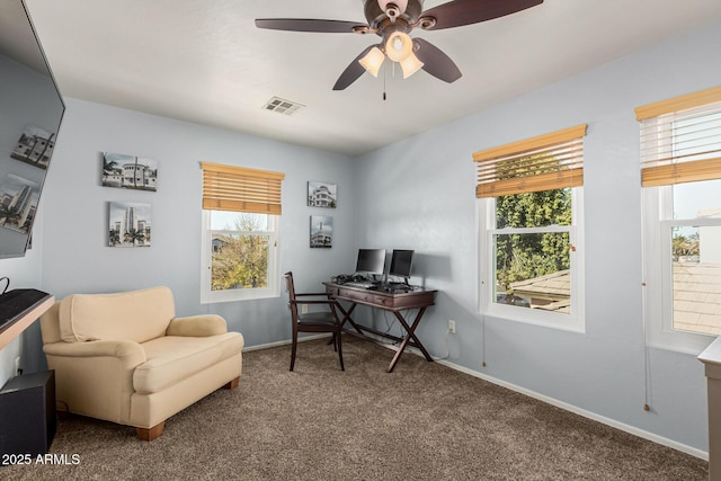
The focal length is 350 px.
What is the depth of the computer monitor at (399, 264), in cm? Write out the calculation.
Opposite edges: (412, 249), (406, 283)
Actual span: about 37.9 cm
Apparent span = sqrt((412 - 406)^2 + (283 - 249)^2) = 35 px
Distance from the camera = focal length * actual span / apparent span = 350 * 37.9 / 35 = 379.0 cm
